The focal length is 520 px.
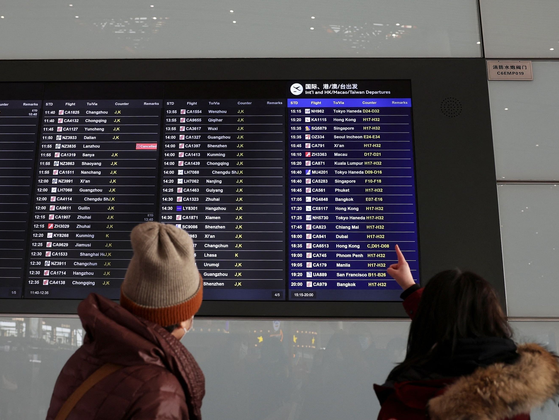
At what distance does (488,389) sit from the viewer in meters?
1.24

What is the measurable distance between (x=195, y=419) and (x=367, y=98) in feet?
5.87

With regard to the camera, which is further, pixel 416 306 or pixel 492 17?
pixel 492 17

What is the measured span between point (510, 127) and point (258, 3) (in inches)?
56.0

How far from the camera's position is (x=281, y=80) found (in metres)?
2.60

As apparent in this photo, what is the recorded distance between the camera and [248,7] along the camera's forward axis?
2731 millimetres

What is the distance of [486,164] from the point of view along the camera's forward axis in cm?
252

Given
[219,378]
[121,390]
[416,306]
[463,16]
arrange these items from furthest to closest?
[463,16] > [219,378] > [416,306] > [121,390]

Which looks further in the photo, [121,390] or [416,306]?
[416,306]

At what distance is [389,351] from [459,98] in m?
1.27

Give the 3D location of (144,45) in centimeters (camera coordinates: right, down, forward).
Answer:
(-70, -85, 267)

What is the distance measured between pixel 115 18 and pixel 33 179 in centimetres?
95

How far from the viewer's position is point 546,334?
2396mm

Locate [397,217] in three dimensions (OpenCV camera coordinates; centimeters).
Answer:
(55, 3, 244)

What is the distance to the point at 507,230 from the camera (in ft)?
8.15

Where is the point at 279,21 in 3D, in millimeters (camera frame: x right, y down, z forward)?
(1, -981, 2709)

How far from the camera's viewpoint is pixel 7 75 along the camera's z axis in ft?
8.53

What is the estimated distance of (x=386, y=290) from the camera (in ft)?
7.76

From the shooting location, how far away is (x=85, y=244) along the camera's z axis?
2.39 m

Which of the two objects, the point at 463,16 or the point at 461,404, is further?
the point at 463,16

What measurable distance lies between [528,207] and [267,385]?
1473 millimetres

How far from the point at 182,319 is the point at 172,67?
167 cm

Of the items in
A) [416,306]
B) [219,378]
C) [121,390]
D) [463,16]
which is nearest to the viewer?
[121,390]
